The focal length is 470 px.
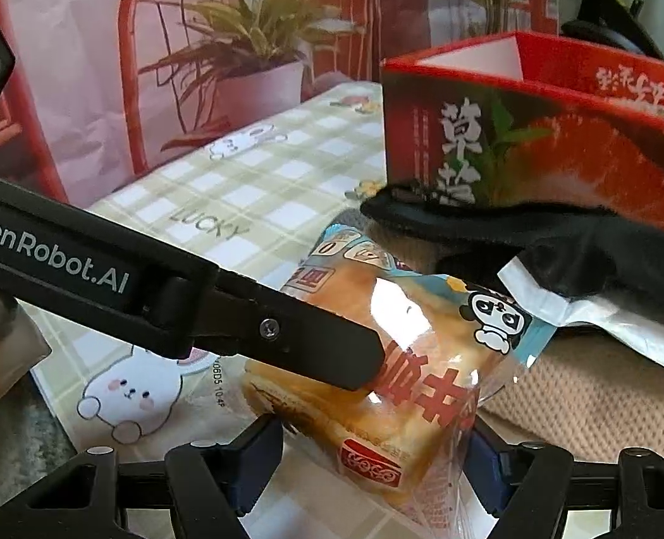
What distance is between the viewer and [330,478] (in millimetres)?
198

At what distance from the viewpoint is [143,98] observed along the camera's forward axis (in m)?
0.575

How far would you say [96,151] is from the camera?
570 millimetres

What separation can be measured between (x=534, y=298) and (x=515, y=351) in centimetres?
2.9

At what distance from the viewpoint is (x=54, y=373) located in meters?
0.274

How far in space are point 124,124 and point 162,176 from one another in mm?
146

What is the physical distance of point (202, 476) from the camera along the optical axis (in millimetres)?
79

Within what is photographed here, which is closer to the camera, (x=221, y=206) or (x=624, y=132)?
(x=624, y=132)

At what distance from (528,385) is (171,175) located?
1.455 ft

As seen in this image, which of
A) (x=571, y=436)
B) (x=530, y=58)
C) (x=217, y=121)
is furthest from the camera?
(x=217, y=121)

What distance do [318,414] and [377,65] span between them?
2.430 feet

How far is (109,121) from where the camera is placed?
562 mm

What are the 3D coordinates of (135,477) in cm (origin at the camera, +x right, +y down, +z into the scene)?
(-4.2, 4.2, 8.5)

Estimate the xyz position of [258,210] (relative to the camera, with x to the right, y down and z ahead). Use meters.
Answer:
(-0.064, -0.052, 0.410)

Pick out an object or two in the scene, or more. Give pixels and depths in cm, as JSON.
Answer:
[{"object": "beige towel", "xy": [612, 407], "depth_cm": 16.0}]

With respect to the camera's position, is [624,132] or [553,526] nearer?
[553,526]

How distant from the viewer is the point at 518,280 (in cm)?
16.4

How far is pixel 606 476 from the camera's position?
74 millimetres
